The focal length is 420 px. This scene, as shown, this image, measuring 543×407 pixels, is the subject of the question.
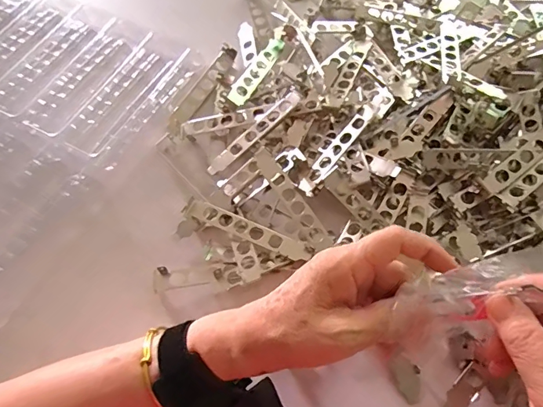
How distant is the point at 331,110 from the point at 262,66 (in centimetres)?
10.6

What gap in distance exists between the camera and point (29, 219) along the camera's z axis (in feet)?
1.506

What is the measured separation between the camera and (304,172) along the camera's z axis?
16.17 inches

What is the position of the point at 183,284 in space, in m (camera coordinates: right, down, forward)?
(-0.075, 0.071, 0.384)

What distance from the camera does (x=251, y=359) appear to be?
277 mm

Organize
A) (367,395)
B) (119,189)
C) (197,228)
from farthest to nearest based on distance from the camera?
1. (119,189)
2. (197,228)
3. (367,395)

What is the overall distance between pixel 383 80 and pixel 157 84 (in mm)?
258

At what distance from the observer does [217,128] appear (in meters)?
0.451

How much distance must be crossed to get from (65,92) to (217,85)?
0.171 m

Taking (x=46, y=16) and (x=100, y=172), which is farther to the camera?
(x=46, y=16)

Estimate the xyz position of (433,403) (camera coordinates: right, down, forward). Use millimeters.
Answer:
(128, 158, 320)

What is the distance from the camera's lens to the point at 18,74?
1.699 feet

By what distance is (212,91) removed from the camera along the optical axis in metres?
0.485

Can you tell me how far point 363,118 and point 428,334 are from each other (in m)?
0.211

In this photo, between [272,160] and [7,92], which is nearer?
[272,160]

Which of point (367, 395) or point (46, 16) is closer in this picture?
point (367, 395)

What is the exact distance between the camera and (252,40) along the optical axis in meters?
0.515

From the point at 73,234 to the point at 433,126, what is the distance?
1.189 ft

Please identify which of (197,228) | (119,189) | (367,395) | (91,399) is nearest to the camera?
(91,399)

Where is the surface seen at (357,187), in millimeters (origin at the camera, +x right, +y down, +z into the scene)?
(79, -15, 379)

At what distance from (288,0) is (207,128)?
0.220 metres

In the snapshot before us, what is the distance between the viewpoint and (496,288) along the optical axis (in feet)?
0.830

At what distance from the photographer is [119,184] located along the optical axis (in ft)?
1.479
